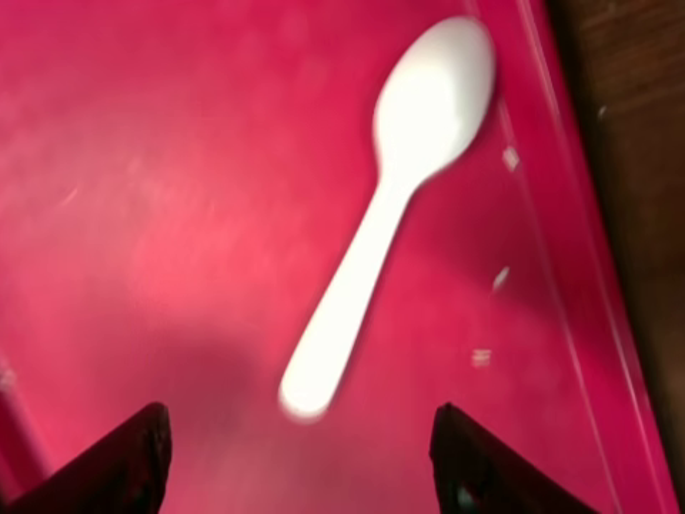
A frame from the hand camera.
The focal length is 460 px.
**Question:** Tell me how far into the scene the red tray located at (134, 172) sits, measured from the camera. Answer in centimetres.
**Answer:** 18.9

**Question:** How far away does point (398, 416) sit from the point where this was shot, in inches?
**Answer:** 7.7

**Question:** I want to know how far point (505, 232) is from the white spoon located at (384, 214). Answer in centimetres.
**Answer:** 4.3

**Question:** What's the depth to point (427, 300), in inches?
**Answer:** 7.1

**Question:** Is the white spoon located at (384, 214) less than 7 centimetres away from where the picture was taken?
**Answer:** no

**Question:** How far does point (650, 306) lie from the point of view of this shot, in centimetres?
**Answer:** 16.8

